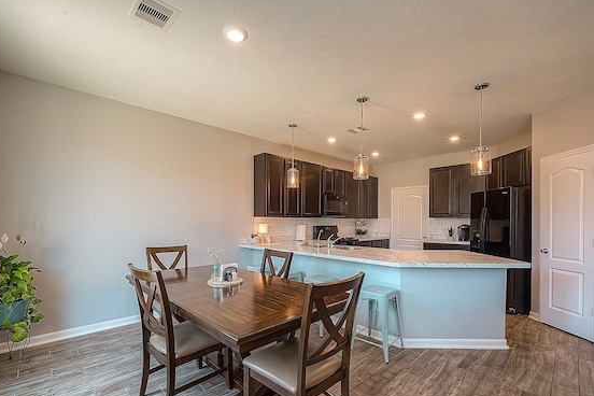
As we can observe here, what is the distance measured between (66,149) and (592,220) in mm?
5722

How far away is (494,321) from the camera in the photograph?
9.48 feet

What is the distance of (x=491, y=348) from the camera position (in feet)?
9.33

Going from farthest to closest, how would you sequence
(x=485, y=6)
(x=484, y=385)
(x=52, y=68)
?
(x=52, y=68), (x=484, y=385), (x=485, y=6)

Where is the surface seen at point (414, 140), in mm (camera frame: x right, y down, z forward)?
(2083, -1017, 5029)

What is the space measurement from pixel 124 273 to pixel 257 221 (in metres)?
2.10

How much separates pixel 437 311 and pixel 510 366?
0.68m

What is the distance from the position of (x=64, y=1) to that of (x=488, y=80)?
3.54 meters

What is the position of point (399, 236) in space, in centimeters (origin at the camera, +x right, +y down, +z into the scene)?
(246, 92, 679)

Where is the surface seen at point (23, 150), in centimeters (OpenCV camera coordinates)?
(-273, -48, 278)

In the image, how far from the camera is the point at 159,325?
1833 millimetres

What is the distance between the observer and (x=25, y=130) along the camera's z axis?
2.80 m

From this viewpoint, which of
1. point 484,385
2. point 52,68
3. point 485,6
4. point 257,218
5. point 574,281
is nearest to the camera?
point 485,6

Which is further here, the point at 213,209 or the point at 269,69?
the point at 213,209

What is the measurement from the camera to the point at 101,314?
320 cm

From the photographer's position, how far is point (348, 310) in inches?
64.3

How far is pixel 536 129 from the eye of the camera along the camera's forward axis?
3713 millimetres

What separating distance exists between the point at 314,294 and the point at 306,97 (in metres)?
2.50

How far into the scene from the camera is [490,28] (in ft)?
6.74

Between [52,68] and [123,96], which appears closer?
[52,68]

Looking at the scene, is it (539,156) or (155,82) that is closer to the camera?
(155,82)

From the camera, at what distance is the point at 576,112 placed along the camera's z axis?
320cm

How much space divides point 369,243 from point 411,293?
3549 mm
